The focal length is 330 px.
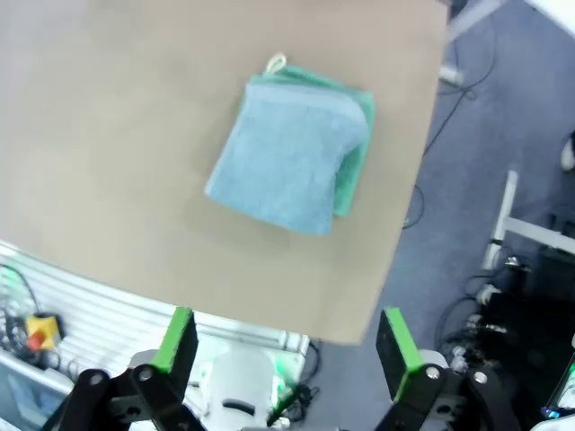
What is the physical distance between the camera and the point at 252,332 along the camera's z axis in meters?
0.658

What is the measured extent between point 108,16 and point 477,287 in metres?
1.762

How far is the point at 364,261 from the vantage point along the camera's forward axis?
1.603 ft

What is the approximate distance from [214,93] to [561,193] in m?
1.849

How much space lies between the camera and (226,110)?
44.3cm

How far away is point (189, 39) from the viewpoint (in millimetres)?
420

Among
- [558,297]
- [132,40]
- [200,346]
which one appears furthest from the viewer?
[558,297]

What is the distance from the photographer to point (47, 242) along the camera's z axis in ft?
1.554

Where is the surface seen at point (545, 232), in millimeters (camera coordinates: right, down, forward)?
(1019, 38, 1008)

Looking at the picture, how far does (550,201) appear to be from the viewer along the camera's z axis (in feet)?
4.441

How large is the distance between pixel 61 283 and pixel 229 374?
45.7 cm

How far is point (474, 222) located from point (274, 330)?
1184mm

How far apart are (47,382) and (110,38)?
0.829 metres

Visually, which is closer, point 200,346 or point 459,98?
point 200,346

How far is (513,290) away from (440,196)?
0.698 metres

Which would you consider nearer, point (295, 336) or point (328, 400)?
point (295, 336)

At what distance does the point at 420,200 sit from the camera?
1358 millimetres

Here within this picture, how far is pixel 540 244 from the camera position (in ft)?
4.576

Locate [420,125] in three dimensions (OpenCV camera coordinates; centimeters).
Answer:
(19.8, -14.7, 45.0)

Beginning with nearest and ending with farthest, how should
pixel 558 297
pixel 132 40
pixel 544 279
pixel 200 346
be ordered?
1. pixel 132 40
2. pixel 200 346
3. pixel 558 297
4. pixel 544 279

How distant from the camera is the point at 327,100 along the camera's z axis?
361mm

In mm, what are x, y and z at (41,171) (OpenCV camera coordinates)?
(-434, -89, 451)

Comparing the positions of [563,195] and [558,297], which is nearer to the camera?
[558,297]
